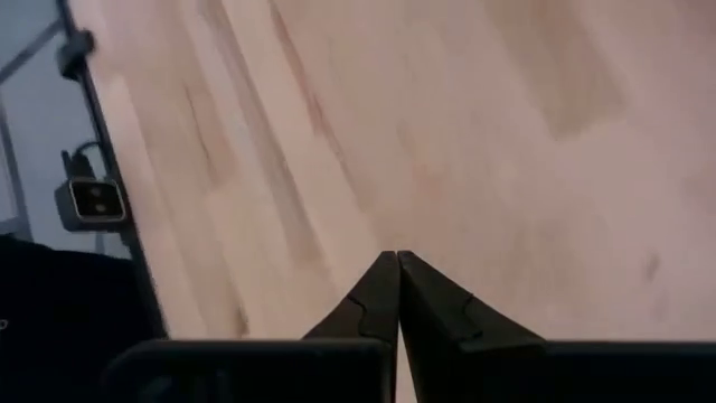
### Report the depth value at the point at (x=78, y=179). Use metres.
0.336 m, roughly.

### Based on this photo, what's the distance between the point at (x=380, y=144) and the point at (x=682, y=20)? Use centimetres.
It comes to 19.8 cm.

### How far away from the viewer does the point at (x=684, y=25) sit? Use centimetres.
That's 21.2 cm.

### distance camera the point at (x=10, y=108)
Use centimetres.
157.7 cm or so.

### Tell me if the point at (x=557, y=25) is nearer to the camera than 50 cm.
yes

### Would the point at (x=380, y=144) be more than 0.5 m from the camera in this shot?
no

